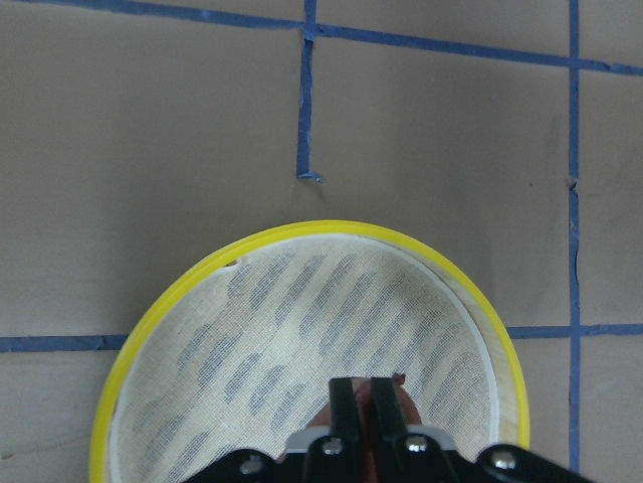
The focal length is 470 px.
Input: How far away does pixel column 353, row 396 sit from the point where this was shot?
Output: 14.5 centimeters.
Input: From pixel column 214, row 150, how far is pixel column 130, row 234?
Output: 8.6 centimeters.
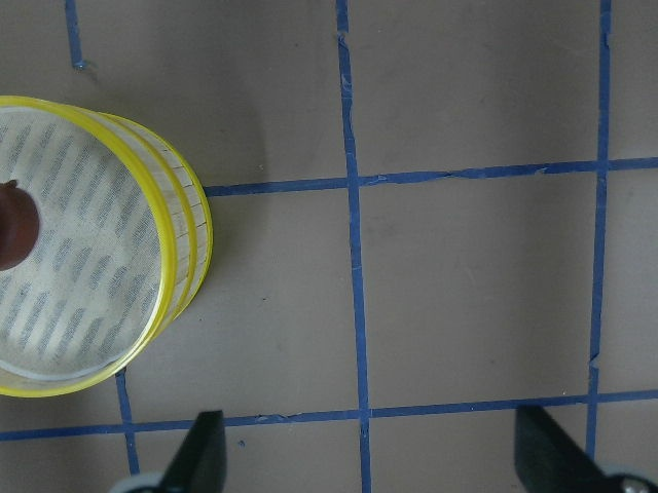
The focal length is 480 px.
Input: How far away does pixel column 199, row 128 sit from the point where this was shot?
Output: 44.5 centimeters.
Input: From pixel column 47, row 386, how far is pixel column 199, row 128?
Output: 25.2 centimeters.
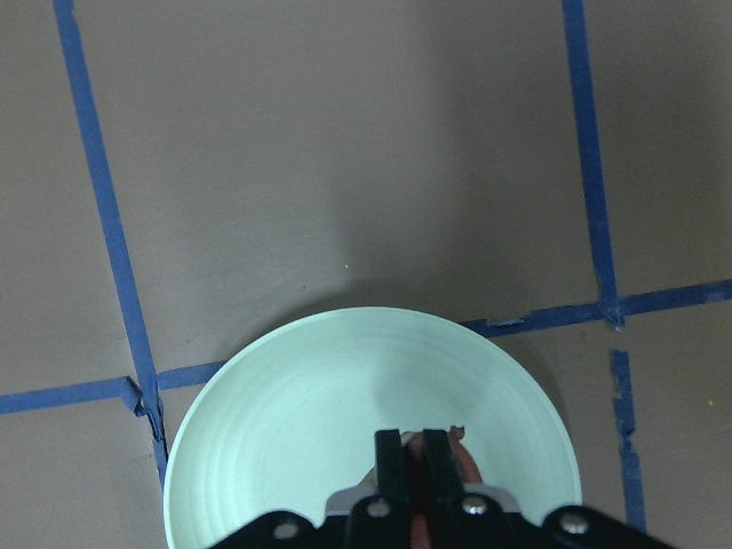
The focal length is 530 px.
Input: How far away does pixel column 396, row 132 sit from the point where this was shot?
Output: 26.0 centimeters.
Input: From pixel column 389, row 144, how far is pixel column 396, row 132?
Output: 0.7 centimeters.
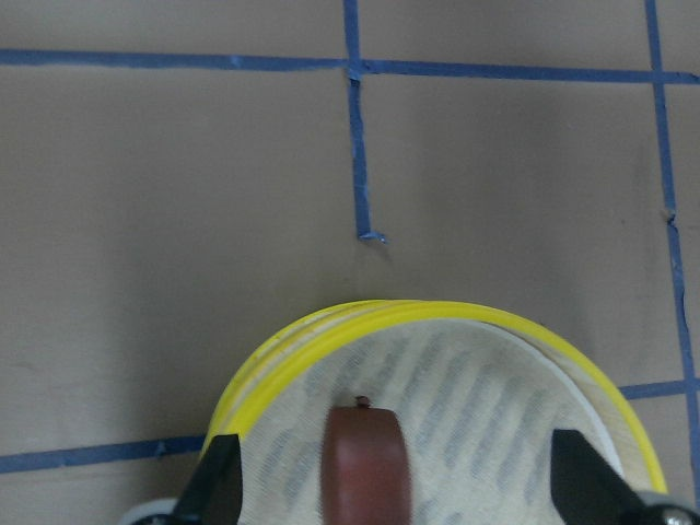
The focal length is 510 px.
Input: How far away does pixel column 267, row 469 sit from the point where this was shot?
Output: 24.9 centimeters.
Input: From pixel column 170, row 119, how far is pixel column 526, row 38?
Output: 26.3 centimeters.
